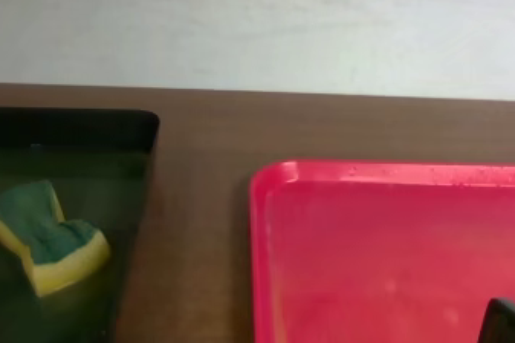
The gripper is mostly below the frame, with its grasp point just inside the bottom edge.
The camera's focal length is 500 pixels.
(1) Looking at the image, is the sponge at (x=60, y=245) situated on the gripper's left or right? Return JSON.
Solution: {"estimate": "left"}
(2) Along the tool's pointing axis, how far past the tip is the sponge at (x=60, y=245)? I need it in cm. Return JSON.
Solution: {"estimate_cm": 19.1}
